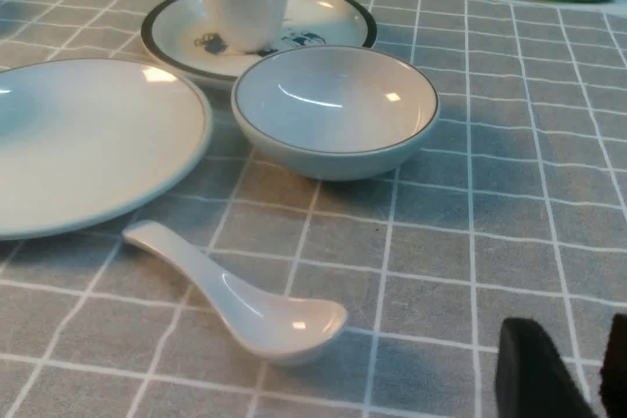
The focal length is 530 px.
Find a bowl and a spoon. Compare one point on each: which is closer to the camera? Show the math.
Bowl: pixel (337, 105), depth ≈ 37.3 cm
Spoon: pixel (282, 327), depth ≈ 25.2 cm
Depths: 25.2 < 37.3
Closer: spoon
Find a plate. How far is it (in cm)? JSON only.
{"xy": [107, 119], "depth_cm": 35.6}
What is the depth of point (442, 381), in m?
0.243
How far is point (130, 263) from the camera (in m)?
0.280
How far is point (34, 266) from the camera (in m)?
0.273
